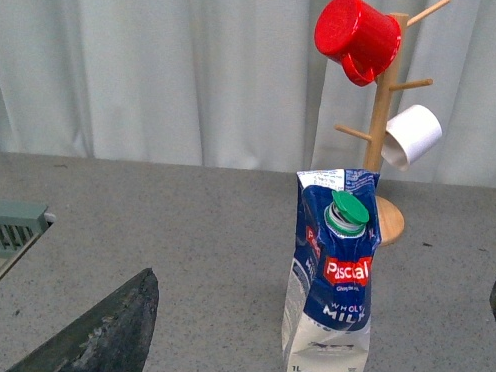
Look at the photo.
How wide is the red cup located at (355, 35) from the gripper's point of view? Round it. Don't use digits.
Answer:
Nine centimetres.
Find the depth of the red cup located at (355, 35). Round it. Don't use digits.
Answer:
Forty centimetres.
